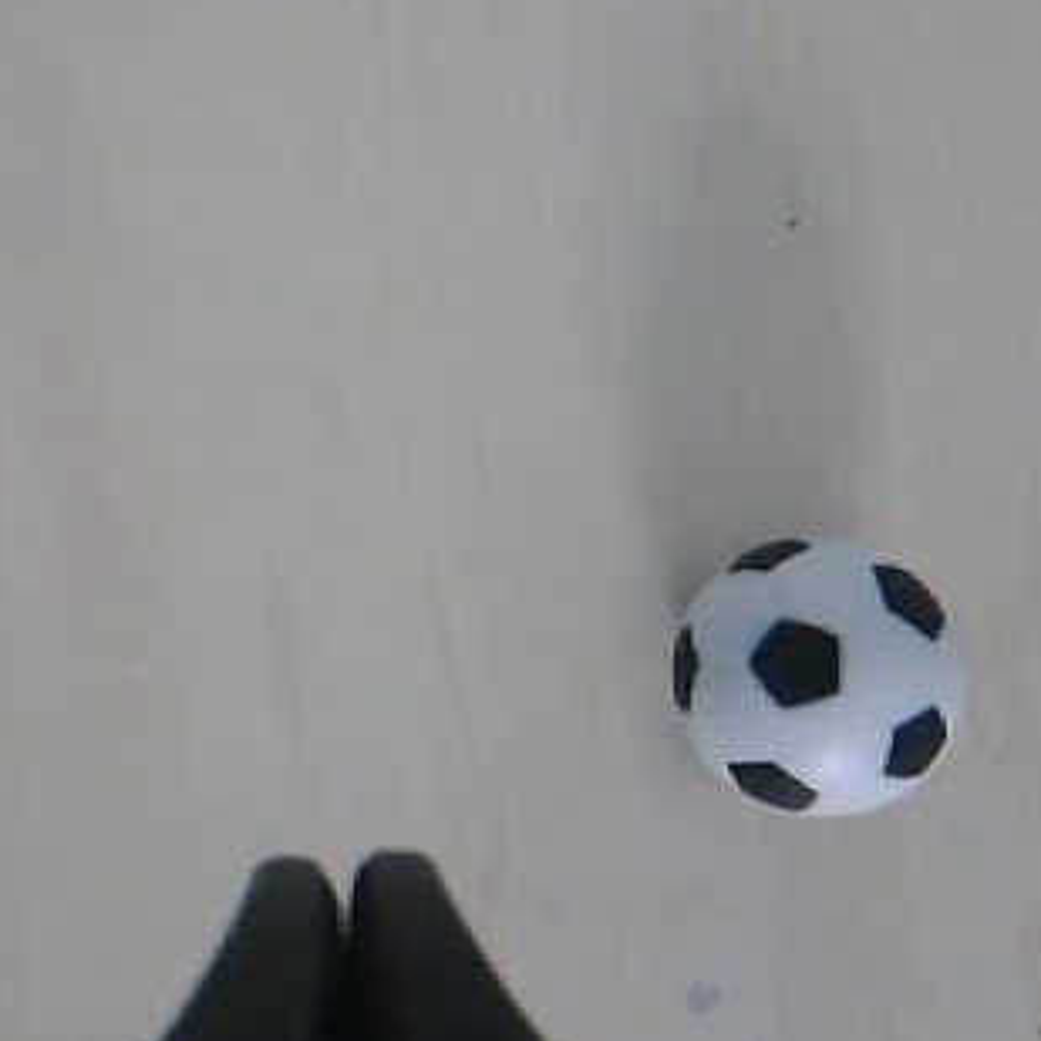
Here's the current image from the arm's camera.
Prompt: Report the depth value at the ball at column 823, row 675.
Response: Approx. 19.7 cm

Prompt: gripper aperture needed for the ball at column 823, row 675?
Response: Approx. 3.4 cm

